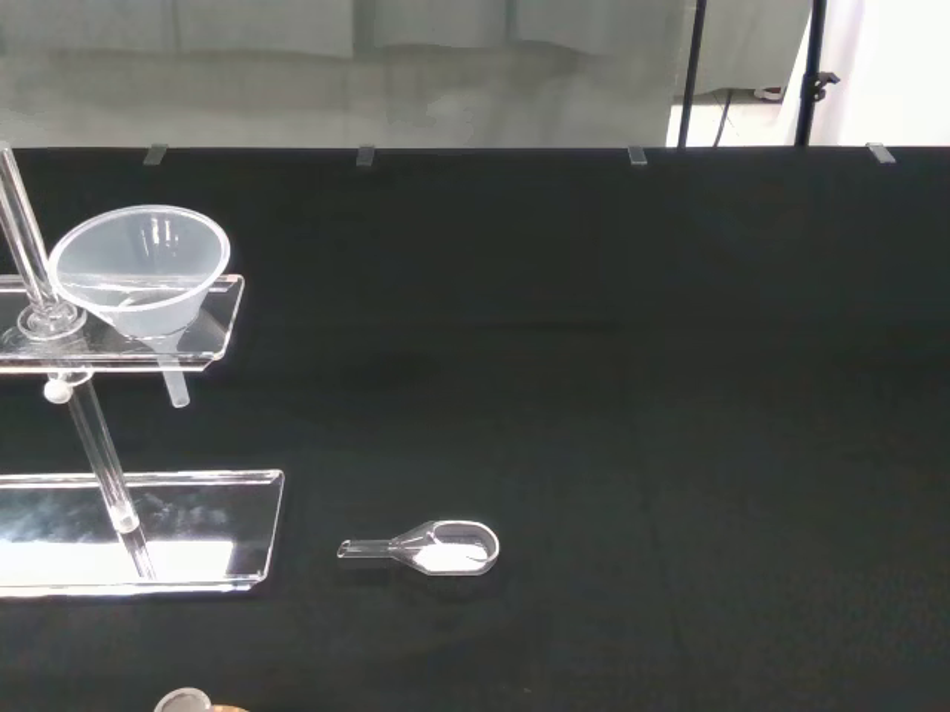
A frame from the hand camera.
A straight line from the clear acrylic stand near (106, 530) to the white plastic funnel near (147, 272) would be 20.5 centimetres long.
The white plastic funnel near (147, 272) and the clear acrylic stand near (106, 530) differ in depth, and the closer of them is the white plastic funnel.
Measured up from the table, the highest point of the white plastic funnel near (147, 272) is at 22.3 centimetres.
